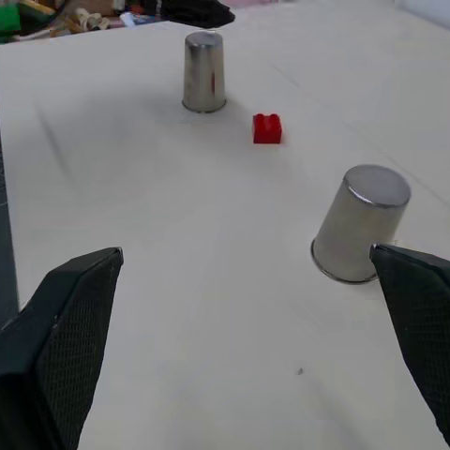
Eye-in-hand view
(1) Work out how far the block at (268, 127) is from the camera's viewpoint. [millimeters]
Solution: 413
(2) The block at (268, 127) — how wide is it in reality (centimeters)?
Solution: 3.2
